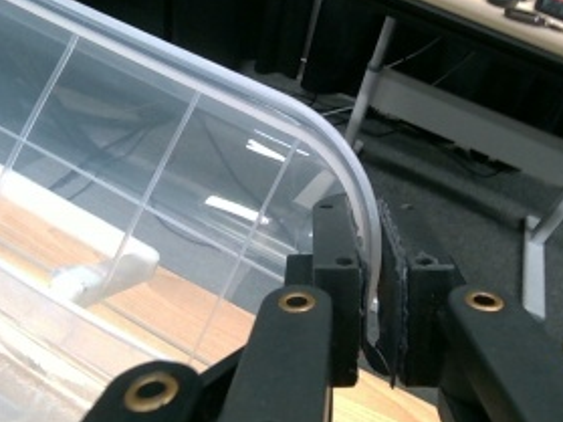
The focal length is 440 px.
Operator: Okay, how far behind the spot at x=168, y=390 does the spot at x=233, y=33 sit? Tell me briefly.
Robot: Close to 1.71 meters.
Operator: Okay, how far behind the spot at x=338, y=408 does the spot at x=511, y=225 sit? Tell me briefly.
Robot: Close to 1.25 meters.
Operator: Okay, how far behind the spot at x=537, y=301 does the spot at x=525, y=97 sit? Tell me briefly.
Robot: Close to 0.27 meters.
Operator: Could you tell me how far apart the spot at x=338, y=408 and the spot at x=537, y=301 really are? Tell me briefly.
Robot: 1.21 meters or so.
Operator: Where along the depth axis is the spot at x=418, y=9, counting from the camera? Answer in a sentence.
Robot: I'd say 0.77 meters.
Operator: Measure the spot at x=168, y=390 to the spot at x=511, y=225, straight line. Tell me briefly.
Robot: Estimated: 1.74 meters.
